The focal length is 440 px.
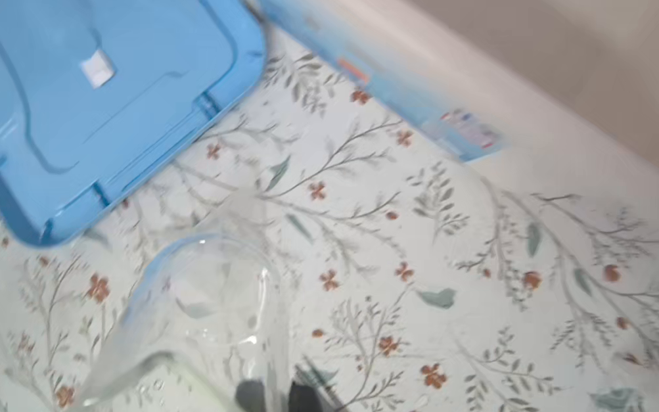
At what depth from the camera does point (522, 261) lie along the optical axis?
339 mm

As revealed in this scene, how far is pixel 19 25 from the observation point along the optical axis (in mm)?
332

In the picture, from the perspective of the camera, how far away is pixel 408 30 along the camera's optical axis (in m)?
0.168

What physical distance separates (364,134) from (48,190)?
0.831 feet

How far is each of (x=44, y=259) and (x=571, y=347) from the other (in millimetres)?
393

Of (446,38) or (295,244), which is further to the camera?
(295,244)

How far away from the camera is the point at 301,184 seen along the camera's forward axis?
33.8cm

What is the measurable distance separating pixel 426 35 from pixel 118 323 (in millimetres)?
291

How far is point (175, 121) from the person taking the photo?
0.331 metres

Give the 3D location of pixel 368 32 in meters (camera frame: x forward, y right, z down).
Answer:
(0.177, 0.015, -0.066)

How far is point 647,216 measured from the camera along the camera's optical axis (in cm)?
17.0

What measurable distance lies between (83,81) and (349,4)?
26.6 centimetres

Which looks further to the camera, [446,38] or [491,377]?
[491,377]

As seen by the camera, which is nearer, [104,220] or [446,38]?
[446,38]

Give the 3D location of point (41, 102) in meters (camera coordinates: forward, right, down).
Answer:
(0.331, -0.237, -0.079)

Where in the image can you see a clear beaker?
(196, 309)

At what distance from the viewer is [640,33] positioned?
13.73 inches

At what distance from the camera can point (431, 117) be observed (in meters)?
0.288
